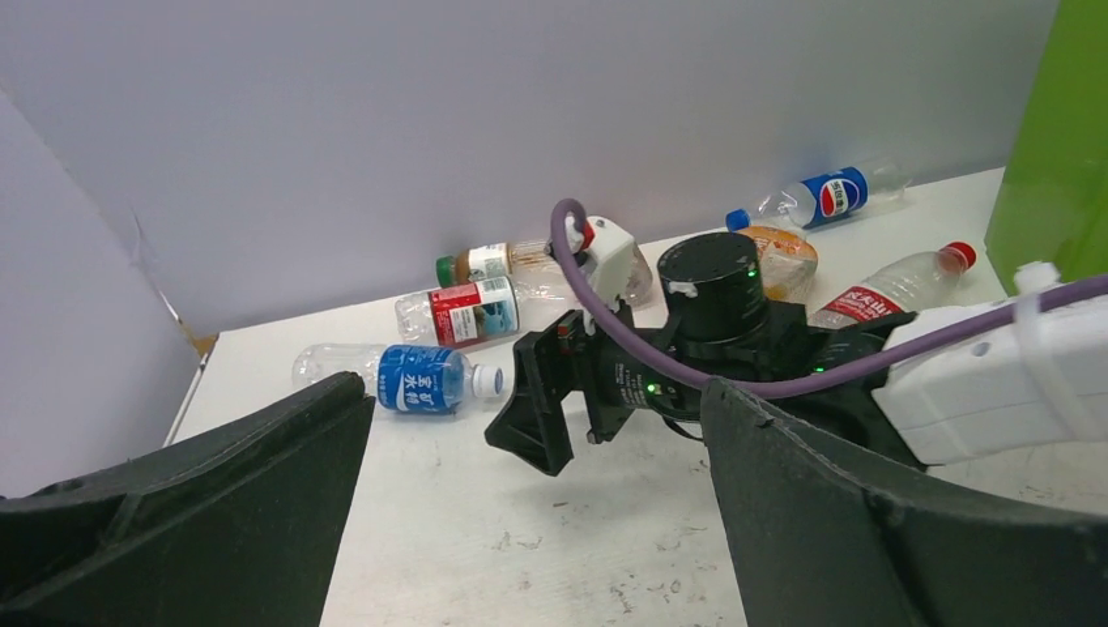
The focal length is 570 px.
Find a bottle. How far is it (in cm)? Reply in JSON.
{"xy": [421, 379], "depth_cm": 53.7}
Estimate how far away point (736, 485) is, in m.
0.120
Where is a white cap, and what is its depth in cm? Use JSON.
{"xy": [486, 372], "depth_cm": 54.3}
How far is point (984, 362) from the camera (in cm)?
23.0
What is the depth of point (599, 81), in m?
0.624
